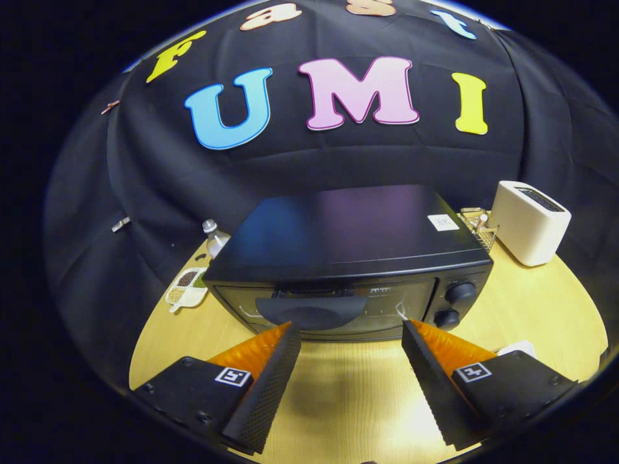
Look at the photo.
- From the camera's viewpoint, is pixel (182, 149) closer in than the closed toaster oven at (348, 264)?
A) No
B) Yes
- A) No
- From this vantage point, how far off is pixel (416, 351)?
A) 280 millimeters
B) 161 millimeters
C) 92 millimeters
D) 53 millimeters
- C) 92 millimeters
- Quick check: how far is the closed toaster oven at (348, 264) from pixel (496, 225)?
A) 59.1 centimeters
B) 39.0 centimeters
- B) 39.0 centimeters
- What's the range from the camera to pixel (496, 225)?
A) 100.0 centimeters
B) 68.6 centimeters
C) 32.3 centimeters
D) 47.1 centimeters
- C) 32.3 centimeters
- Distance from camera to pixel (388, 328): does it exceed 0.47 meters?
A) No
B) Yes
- A) No
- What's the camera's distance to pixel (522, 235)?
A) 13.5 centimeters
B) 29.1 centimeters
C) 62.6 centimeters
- B) 29.1 centimeters
